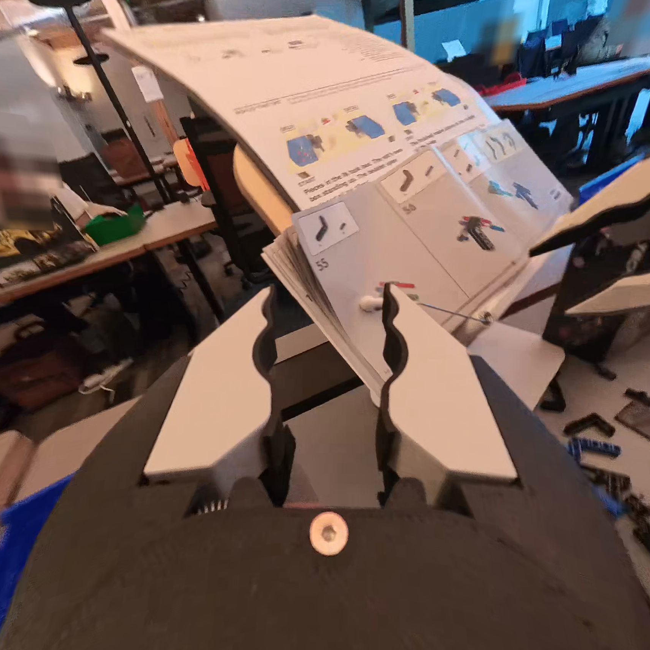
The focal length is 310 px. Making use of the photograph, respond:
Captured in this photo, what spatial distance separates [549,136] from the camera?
2563mm

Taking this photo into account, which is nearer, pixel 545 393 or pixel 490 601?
pixel 490 601

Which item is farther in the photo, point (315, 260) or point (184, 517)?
point (315, 260)

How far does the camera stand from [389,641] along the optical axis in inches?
1.55

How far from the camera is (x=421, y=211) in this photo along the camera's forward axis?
0.776 ft

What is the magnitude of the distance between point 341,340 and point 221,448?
0.141 metres

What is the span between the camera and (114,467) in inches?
2.52

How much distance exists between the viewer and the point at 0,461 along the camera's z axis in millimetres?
422

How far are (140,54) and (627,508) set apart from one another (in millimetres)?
565

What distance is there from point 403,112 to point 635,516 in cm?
40.9

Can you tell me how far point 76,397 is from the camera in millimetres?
1797

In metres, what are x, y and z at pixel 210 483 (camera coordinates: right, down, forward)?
(-0.023, 0.032, 0.063)

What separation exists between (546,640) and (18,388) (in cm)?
238.5

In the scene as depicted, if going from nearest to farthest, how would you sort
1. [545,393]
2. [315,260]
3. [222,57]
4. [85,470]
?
[85,470] < [315,260] < [222,57] < [545,393]

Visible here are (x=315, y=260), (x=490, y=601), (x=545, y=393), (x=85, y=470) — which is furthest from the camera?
(x=545, y=393)

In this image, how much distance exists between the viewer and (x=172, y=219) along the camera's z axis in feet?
5.381

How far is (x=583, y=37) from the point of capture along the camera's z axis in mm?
2626

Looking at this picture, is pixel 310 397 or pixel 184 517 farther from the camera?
pixel 310 397

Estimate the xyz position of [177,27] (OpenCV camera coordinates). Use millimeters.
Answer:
(-147, -299, 306)

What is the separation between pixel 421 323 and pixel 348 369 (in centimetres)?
35.7

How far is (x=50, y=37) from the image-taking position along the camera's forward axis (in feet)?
14.699

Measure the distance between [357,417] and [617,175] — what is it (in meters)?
0.618

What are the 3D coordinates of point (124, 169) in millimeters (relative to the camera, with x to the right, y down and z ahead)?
(-2037, -1587, 3143)
